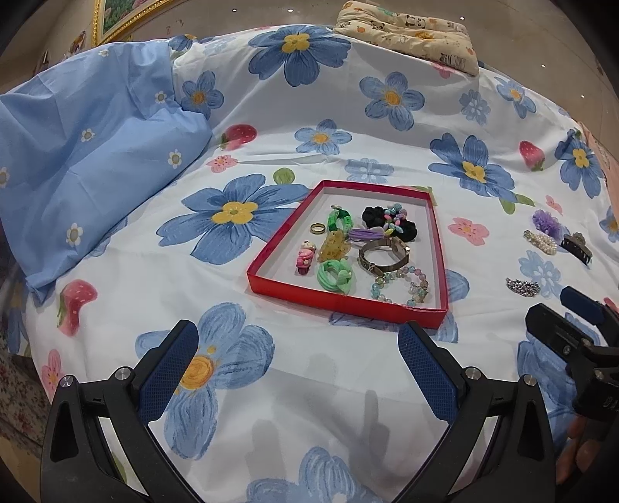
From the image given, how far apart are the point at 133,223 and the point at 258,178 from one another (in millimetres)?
293

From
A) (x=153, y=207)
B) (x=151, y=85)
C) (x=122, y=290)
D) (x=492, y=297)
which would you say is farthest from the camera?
(x=151, y=85)

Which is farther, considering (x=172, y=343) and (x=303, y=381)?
(x=303, y=381)

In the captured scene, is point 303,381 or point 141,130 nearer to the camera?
point 303,381

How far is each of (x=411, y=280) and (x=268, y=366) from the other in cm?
19.4

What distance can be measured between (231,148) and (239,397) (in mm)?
643

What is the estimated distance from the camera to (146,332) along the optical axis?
0.197 meters

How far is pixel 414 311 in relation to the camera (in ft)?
0.643

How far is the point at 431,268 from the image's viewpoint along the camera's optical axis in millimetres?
273

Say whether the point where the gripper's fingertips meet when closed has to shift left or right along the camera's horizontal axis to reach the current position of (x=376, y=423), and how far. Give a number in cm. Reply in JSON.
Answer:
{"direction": "right", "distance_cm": 5.0}

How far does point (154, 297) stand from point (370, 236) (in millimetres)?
288

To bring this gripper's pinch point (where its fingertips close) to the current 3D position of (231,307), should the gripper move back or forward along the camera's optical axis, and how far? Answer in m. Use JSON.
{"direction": "forward", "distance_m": 0.073}

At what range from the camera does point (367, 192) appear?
437 mm

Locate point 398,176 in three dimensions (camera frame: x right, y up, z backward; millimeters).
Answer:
(227, 178, -487)

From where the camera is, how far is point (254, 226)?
0.376m

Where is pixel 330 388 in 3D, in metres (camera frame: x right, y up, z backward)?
(0.021, -0.086, -0.136)

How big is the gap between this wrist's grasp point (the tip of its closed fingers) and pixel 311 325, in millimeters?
74

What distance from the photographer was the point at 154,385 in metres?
0.063

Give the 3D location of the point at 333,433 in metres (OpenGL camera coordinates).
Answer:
(0.022, -0.112, -0.118)

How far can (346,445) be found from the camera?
0.112 metres

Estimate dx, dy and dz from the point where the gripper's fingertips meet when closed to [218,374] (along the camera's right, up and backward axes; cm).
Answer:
(-5.5, -4.7, -1.2)

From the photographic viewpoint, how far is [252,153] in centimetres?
58.7

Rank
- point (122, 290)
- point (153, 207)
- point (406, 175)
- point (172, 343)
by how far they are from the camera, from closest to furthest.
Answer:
1. point (172, 343)
2. point (122, 290)
3. point (153, 207)
4. point (406, 175)

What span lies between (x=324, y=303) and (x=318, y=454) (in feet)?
0.481

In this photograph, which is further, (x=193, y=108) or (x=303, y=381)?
(x=193, y=108)

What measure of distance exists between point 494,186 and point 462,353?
0.534 metres

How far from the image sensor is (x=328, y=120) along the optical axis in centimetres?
56.9
